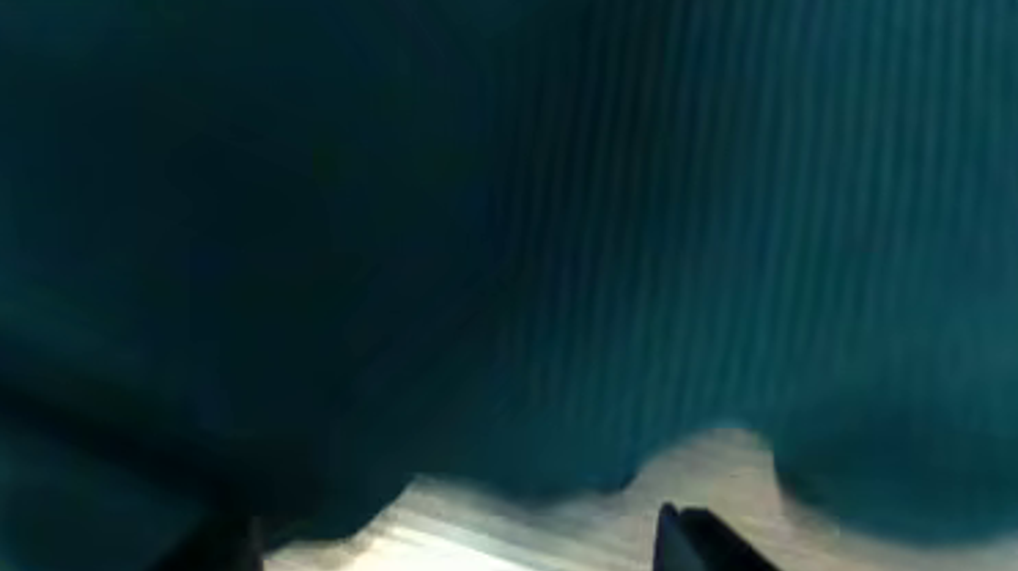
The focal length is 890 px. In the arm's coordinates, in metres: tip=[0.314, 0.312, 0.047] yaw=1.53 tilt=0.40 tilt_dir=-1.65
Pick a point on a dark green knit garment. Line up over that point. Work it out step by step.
Dark green knit garment: pixel (314, 111)
Going straight down, the gripper lands at: (602, 330)
Gap right in the picture: about -0.048 m
Gap up in the picture: about 0.029 m
Picture right, in the arm's axes = (cos(yaw), sin(yaw)) = (cos(1.53), sin(1.53)) = (0.041, 0.999)
Picture up, in the arm's axes = (-sin(yaw), cos(yaw)) = (-0.999, 0.041)
Move = gap right * picture right + gap up * picture up = -0.048 * (0.041, 0.999) + 0.029 * (-0.999, 0.041) = (-0.031, -0.047) m
New position = tip + move = (0.314, 0.312) + (-0.031, -0.047) = (0.283, 0.265) m
Distance to move = sqrt((-0.031)^2 + (-0.047)^2) = 0.056 m
Lined up to begin with (within 0.02 m)? 0.056 >= 0.02, so no
